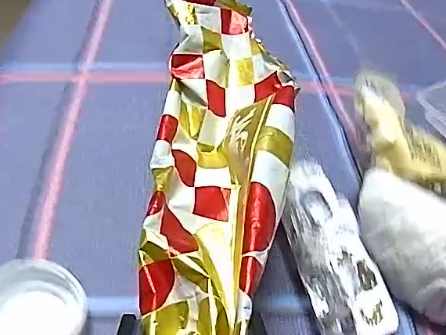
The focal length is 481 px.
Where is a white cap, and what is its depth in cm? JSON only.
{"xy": [30, 311], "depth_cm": 16.4}
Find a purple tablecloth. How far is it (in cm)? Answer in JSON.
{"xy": [66, 159], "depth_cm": 23.1}
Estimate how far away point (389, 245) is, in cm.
17.9
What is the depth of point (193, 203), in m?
0.132
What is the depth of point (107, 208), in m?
0.210
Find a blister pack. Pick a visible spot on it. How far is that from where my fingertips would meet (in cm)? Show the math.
Where the fingertips would meet: pixel (190, 329), depth ≈ 13.1 cm
Blister pack: pixel (337, 267), depth ≈ 17.2 cm
Forward = object depth - fingertip depth = 17.2 - 13.1 = 4.1 cm
Right of the fingertips ≈ 5.4 cm
Down from the fingertips ≈ -1.1 cm
Straight-line distance = sqrt(forward^2 + right^2 + down^2) = sqrt(4.1^2 + 5.4^2 + (-1.1)^2) = 6.9 cm
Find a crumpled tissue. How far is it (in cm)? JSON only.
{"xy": [421, 252], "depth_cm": 16.8}
